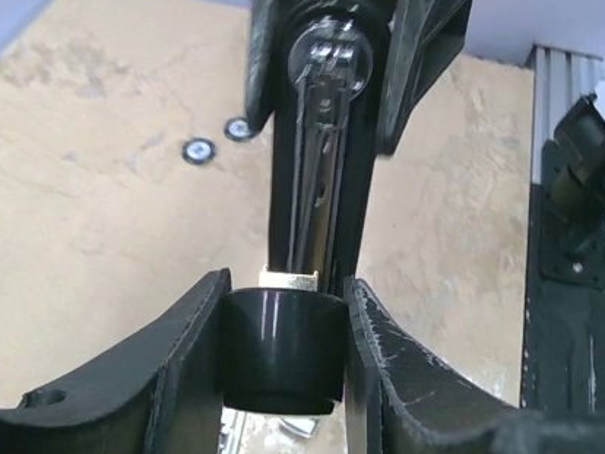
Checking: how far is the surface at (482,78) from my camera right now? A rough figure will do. 77 centimeters
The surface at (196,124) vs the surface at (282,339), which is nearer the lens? the surface at (282,339)
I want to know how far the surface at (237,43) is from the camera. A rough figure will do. 79 centimeters
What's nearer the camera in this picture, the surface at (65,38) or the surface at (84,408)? the surface at (84,408)
